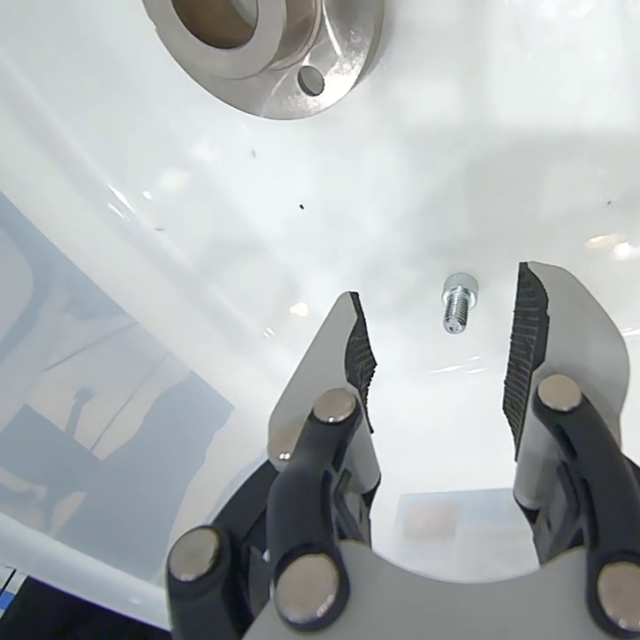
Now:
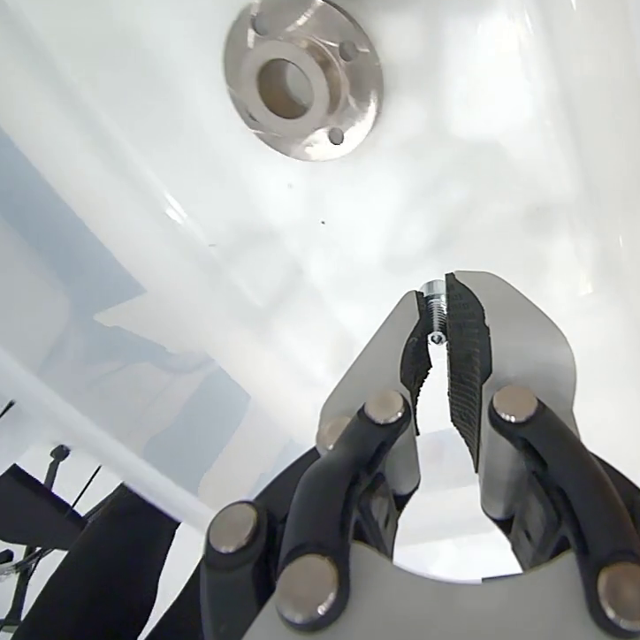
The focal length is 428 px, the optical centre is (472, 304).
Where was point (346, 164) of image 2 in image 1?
[331, 125]
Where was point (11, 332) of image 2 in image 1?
out of view
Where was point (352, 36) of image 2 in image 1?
out of view
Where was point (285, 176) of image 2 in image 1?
[245, 140]
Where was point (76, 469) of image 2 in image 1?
[94, 408]
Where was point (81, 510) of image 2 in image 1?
[96, 450]
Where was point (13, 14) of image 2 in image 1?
out of view
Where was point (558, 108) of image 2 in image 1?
out of view
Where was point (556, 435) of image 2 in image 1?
on the gripper
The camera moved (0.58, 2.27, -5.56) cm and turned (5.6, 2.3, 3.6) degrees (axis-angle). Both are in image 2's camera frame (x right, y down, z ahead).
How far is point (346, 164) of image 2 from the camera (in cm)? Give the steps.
In image 1: (331, 125)
Lens distortion: small
Corrected for the turn = (331, 125) rotated by (-5.6, -2.3, -3.6) degrees = (307, 180)
Shift in x = 307 − 346 = -39 px
Pixels from centre = 307 − 472 = -165 px
Depth = (focal length × move right − pixels from centre × move ahead) ÷ shift = (428 × 0.58 − (-165) × (-5.56)) ÷ (-39) = (248.24 − 917.4) ÷ (-39) = -669.16 ÷ (-39) = 17.2 cm
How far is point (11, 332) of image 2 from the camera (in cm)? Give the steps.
In image 1: out of view, so can't triangulate
Depth ≈ 12.5 cm
